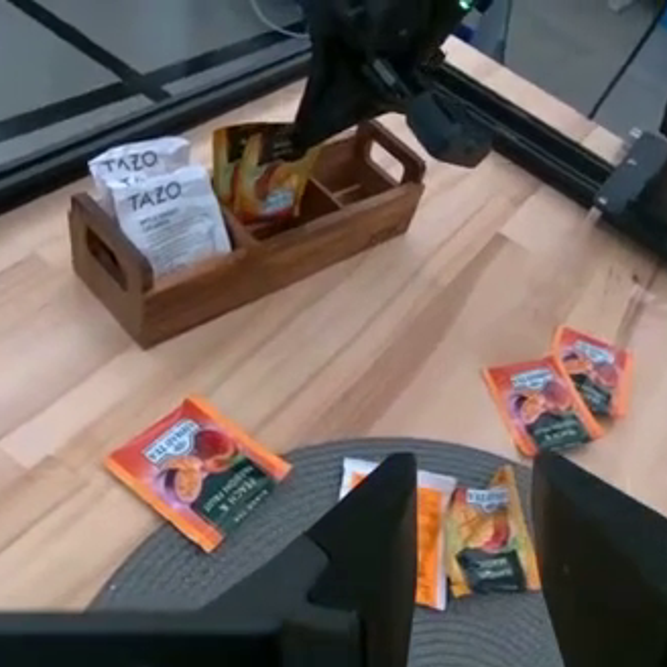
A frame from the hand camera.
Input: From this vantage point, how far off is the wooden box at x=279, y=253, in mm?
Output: 430 millimeters
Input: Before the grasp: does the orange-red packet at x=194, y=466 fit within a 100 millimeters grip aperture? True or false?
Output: true
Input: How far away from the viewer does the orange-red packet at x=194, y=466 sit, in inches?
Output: 14 inches
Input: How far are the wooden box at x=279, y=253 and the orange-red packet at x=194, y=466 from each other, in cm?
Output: 15 centimeters
